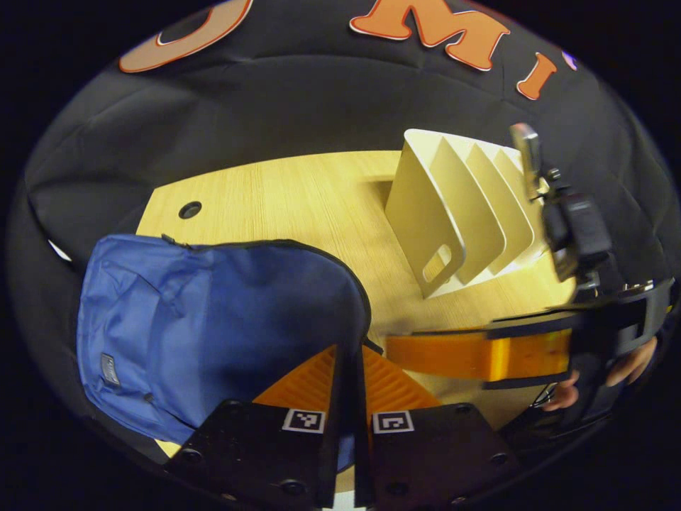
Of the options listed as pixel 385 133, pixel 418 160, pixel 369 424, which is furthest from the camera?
pixel 385 133

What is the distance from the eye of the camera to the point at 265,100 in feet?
1.103

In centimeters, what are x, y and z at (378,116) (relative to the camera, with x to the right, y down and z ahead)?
(9.0, -38.3, 45.0)

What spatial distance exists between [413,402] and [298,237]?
36.1cm

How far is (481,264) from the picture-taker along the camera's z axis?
0.303m

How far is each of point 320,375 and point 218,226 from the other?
403 mm

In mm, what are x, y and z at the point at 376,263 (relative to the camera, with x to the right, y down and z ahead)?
(62, 16, 388)

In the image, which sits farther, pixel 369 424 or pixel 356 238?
pixel 356 238

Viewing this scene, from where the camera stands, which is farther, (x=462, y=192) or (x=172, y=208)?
(x=172, y=208)

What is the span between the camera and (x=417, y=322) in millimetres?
330

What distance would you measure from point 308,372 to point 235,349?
0.143 m

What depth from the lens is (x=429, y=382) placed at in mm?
271

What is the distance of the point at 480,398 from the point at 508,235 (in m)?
0.320

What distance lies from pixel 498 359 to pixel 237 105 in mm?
562

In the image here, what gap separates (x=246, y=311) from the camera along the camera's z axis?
22.6 centimetres

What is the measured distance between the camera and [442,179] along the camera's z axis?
35.1 centimetres

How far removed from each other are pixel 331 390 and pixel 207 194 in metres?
0.531

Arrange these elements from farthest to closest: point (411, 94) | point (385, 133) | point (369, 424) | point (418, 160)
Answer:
1. point (385, 133)
2. point (411, 94)
3. point (418, 160)
4. point (369, 424)

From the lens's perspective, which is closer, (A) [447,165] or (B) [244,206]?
(A) [447,165]

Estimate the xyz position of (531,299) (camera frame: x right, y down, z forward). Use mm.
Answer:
(420, 105, 359)

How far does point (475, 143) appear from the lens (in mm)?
331

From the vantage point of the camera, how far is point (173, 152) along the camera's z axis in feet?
1.193

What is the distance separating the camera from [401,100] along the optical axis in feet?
1.319
